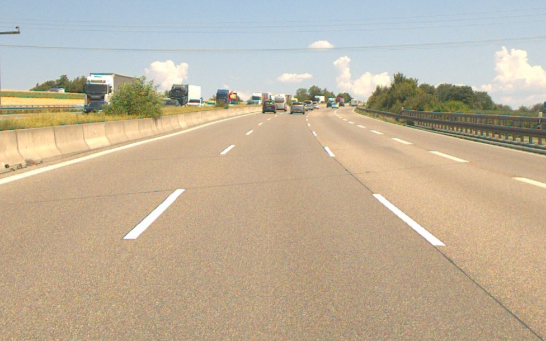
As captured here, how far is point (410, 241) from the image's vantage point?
34.3 ft

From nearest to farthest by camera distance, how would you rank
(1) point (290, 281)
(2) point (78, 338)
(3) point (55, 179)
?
(2) point (78, 338) → (1) point (290, 281) → (3) point (55, 179)

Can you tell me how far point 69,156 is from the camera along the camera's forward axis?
25.2 meters

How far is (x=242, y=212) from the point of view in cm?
1312

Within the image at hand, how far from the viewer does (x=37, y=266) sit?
8552 mm

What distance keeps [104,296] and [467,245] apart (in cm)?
451

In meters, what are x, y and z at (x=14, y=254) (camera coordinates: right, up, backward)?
(-2.61, -0.80, -9.25)

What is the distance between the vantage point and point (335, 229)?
37.5 ft

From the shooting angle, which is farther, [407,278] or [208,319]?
[407,278]

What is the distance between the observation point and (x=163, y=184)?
1738 centimetres

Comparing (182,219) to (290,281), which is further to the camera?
(182,219)

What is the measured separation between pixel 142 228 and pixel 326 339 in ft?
18.0

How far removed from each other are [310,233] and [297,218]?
60.2 inches

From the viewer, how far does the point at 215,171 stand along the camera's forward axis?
827 inches

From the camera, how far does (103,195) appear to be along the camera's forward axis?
15.6 metres

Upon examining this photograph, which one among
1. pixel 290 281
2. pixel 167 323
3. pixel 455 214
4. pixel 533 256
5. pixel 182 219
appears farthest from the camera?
pixel 455 214

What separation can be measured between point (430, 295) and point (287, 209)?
617 centimetres

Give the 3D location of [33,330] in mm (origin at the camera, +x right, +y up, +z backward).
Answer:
(-1612, -1023, -6213)

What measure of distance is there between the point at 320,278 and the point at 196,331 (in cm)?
210

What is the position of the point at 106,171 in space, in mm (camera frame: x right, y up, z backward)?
(-3741, -21, -20362)

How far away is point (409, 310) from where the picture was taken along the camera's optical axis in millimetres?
6914

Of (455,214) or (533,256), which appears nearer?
(533,256)

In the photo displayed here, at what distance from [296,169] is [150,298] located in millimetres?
15056
